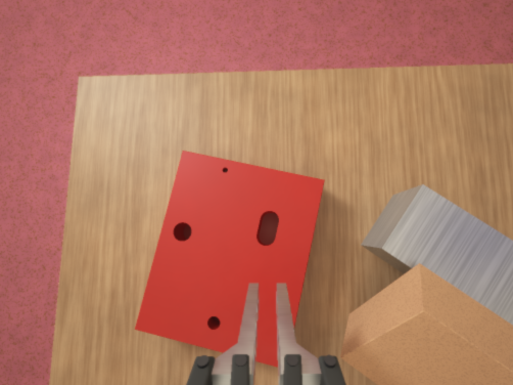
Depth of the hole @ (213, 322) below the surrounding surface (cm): 1.8 cm
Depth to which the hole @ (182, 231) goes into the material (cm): 2.0 cm
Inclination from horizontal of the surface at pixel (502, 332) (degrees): 49°
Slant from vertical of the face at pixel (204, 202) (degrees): 90°
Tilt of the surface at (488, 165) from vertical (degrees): 90°
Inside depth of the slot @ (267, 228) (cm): 2.0 cm
